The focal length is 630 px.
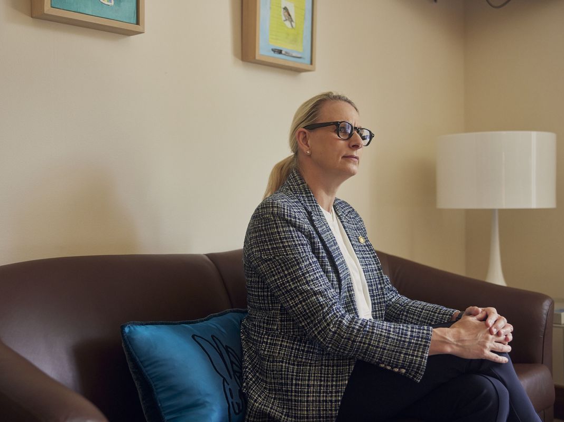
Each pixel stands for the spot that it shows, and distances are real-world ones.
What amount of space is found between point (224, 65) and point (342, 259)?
94 cm

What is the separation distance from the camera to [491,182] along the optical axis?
2.83m

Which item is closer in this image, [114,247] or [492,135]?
[114,247]

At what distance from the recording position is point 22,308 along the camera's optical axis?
154 centimetres

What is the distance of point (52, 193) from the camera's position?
6.13 ft

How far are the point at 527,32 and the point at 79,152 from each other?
259 cm

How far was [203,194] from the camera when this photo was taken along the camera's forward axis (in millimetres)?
2293

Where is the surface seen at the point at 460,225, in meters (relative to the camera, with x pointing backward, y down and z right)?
(-3.66, 0.08, 1.04)

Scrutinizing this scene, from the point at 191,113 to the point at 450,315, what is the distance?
1121 mm

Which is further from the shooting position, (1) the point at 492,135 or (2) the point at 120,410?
(1) the point at 492,135

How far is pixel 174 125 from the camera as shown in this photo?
2.19 meters

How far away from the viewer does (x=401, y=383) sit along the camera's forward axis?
63.4 inches

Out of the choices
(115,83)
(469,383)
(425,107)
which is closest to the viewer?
(469,383)

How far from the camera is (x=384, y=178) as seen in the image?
123 inches

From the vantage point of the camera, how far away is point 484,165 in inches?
112

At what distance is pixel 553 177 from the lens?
2932 millimetres

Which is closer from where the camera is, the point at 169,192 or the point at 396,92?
the point at 169,192

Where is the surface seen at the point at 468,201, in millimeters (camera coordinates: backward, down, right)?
(-2895, -45, 858)

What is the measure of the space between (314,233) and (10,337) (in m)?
0.83

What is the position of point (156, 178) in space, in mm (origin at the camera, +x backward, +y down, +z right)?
(-2131, -110, -426)

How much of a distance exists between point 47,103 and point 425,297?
1.53m

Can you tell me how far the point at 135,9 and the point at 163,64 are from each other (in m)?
0.22

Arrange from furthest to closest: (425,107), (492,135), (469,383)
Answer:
1. (425,107)
2. (492,135)
3. (469,383)
